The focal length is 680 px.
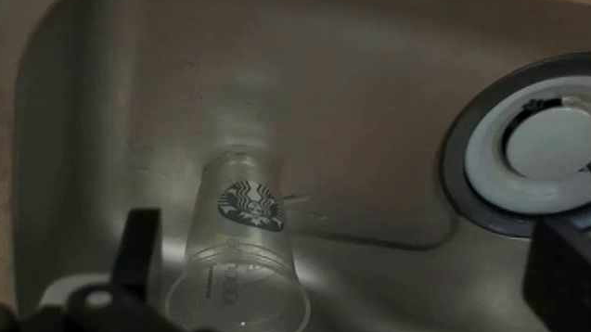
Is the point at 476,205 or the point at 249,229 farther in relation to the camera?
the point at 476,205

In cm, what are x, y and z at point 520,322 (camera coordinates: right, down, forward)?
(21.8, 15.4, 70.0)

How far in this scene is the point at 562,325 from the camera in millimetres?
152

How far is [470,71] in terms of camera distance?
521 millimetres

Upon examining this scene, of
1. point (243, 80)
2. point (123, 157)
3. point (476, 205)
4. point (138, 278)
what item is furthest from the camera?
point (476, 205)

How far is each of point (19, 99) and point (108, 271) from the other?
263mm

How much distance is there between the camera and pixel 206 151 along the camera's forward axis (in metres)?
0.548

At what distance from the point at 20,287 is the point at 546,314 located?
352 mm

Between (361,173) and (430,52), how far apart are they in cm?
12.0

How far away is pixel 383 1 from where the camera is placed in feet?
1.573

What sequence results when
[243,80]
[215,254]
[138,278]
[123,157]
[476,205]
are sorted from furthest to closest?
1. [476,205]
2. [123,157]
3. [243,80]
4. [215,254]
5. [138,278]

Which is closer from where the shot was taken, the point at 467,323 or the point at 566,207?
the point at 566,207

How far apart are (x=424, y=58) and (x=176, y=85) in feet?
0.604

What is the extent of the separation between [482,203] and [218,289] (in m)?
0.272

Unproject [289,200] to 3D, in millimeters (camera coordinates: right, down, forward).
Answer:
(-6, 30, 588)

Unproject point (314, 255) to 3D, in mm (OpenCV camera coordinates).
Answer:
(16, 82, 629)

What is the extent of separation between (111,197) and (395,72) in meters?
0.252

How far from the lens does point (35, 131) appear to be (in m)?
0.382

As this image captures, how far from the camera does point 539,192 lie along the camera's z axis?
2.044ft

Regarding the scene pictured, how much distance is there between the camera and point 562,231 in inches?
5.95

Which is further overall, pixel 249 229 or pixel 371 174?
pixel 371 174

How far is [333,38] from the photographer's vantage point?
495 millimetres

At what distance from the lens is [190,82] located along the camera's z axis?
1.668 feet
